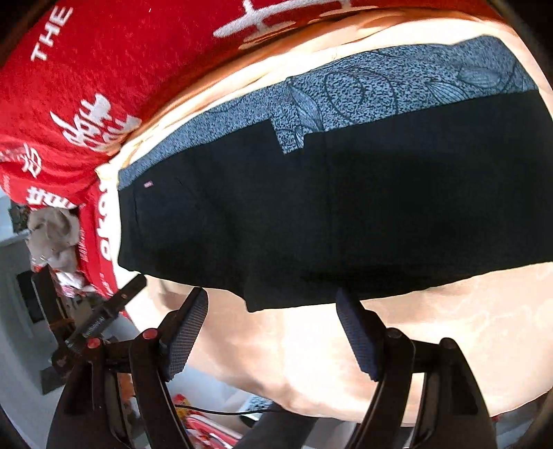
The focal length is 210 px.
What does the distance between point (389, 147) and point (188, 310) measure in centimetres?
15.8

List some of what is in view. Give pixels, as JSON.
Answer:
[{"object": "red blanket", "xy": [103, 69]}]

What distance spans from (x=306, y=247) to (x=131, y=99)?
281 mm

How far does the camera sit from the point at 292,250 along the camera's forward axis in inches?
7.02

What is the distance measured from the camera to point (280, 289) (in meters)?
0.189

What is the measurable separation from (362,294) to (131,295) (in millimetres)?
308

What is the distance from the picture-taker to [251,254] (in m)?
0.204

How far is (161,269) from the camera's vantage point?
28.9 cm

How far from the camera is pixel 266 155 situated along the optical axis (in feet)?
0.583

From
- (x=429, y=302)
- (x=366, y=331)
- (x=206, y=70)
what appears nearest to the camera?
(x=366, y=331)

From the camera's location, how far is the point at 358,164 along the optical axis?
13.6cm

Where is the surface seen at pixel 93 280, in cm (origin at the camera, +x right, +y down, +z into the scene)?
(-88.8, 22.2, 77.3)

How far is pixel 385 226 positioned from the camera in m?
0.134

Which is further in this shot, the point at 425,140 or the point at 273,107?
the point at 273,107

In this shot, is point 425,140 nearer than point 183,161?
Yes

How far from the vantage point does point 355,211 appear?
0.472ft

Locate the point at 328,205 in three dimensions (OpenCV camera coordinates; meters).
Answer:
(0.042, -0.023, 0.155)

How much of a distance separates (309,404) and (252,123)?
343mm
